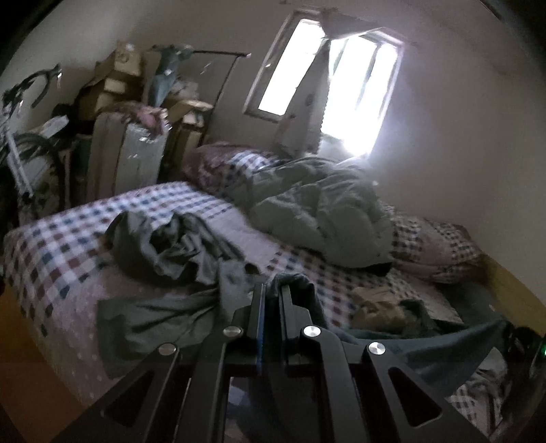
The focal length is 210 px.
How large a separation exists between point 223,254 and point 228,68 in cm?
148.3

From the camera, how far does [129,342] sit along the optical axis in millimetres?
204

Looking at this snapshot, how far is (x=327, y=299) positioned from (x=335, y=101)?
144.6 centimetres

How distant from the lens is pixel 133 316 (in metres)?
0.232

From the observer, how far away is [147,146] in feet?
3.140

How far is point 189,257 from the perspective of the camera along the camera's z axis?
35.3 centimetres

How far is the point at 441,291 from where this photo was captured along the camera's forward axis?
0.938m

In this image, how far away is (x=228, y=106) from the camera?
1358 mm

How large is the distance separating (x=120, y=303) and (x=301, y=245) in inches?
22.48

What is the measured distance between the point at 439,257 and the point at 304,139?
1099 mm

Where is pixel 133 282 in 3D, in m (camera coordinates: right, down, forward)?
(-0.231, 0.078, 0.300)

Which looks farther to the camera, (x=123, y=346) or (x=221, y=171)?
(x=221, y=171)

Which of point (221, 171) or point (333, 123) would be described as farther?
point (333, 123)

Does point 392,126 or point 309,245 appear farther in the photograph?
point 392,126

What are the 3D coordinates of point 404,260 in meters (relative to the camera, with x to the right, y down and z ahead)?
(0.683, 0.119, 0.890)

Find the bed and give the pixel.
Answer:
(68, 239)

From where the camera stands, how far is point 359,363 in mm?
61

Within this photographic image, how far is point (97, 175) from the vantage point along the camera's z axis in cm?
84.5
